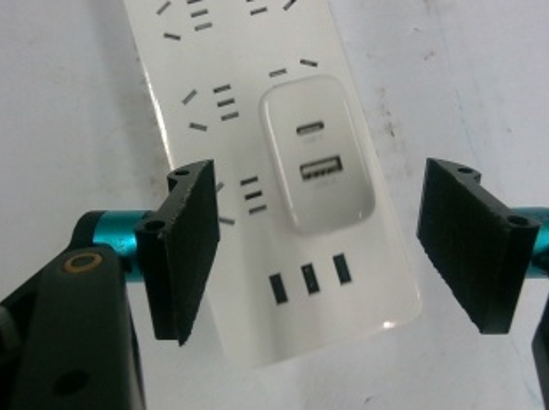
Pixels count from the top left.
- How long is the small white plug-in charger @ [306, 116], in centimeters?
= 6.5
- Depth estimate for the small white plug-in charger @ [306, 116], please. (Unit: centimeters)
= 16.3
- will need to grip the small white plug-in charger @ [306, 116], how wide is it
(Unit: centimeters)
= 3.6
